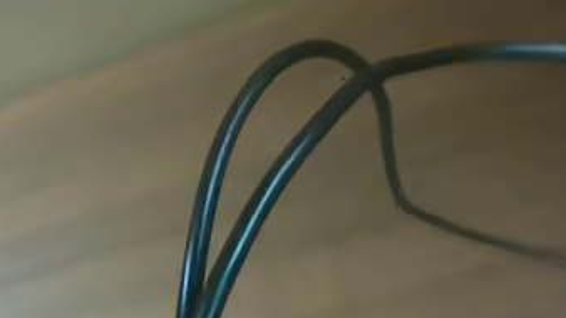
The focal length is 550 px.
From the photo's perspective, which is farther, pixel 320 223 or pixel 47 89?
pixel 47 89

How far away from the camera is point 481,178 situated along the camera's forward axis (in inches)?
17.71

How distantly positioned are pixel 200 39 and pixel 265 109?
0.129 meters

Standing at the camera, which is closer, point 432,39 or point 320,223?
point 320,223

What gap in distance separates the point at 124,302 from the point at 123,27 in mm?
298

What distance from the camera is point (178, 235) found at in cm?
45.7

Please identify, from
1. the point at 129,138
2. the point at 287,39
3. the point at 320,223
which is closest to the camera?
the point at 320,223

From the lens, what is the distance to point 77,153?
52.2 cm

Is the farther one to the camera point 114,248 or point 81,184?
point 81,184

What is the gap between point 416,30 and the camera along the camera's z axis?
0.542m

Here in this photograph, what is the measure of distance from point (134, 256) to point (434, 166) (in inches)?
10.08

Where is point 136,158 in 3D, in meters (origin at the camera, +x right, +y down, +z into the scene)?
(-0.142, -0.001, 0.509)

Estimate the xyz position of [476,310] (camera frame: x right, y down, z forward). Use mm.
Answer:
(128, 103, 396)

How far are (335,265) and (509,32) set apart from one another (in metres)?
0.267

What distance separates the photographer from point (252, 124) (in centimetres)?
51.0

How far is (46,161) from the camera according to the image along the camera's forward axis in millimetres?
523

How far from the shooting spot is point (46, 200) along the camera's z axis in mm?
497

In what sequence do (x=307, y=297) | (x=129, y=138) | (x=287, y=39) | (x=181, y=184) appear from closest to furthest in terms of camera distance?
(x=307, y=297) → (x=181, y=184) → (x=129, y=138) → (x=287, y=39)

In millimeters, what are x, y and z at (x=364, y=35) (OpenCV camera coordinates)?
(75, -119, 549)

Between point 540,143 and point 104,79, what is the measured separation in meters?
0.412

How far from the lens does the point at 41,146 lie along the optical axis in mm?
536

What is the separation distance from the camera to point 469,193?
1.457 feet

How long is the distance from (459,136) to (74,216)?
34.1 cm
